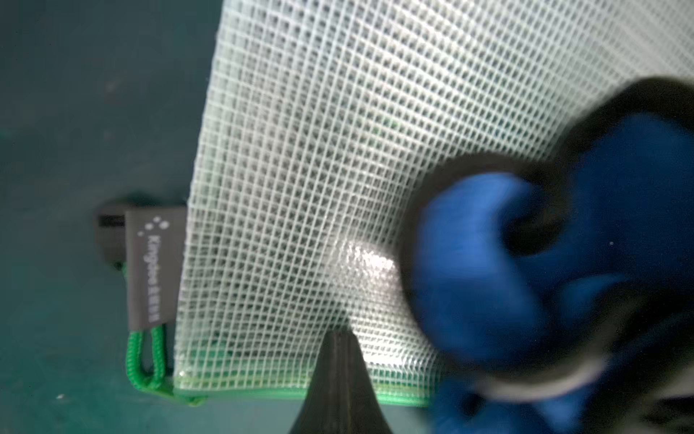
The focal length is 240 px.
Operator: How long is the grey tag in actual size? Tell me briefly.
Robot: Probably 0.035 m.
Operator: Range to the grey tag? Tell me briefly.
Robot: 0.069 m from the camera.
